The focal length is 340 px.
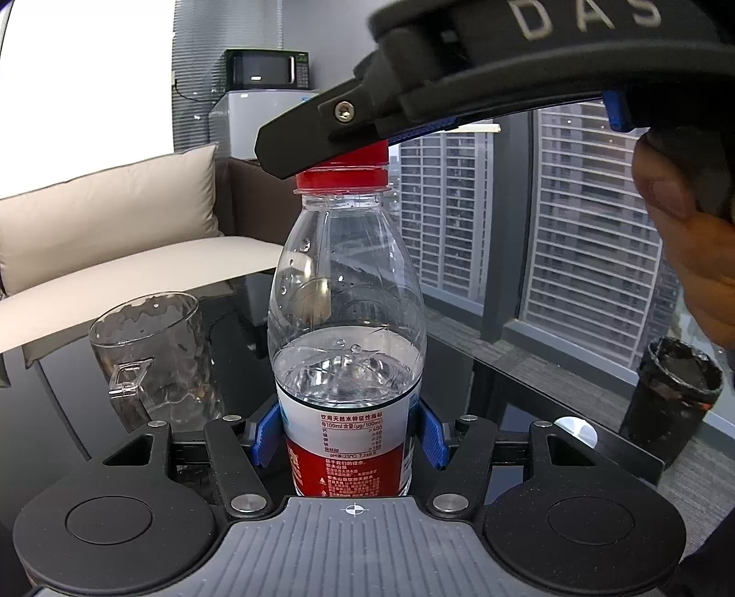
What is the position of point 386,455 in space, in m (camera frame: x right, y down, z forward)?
(0.013, 0.050, 0.123)

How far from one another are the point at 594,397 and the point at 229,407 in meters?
1.08

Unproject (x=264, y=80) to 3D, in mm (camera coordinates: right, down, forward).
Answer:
(-423, -1169, 1332)

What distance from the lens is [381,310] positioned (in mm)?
108

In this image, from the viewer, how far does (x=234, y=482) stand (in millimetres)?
69

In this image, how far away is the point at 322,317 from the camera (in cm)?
10.8

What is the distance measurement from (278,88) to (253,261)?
113.2cm

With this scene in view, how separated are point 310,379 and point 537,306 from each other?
1.24 metres

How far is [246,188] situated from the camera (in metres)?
1.16

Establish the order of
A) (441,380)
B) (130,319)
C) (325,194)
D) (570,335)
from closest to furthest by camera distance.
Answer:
(325,194) < (130,319) < (441,380) < (570,335)

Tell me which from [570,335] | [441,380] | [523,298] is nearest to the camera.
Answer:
[441,380]

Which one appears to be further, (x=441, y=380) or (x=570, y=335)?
(x=570, y=335)

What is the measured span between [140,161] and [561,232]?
4.902 ft

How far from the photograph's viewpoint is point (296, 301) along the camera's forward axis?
11.1 centimetres

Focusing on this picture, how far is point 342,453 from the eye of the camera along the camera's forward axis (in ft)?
0.39

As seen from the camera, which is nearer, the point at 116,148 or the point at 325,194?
the point at 325,194

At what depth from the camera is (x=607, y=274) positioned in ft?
2.87

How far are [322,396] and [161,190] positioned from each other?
3.967 feet

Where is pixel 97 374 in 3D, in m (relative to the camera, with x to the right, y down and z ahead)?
(-0.288, 0.058, 0.309)

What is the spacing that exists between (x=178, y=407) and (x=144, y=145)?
1485mm

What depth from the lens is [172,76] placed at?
3.803 ft

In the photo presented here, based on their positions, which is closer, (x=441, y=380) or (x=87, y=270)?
(x=441, y=380)

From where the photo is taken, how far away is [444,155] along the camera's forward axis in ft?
3.74
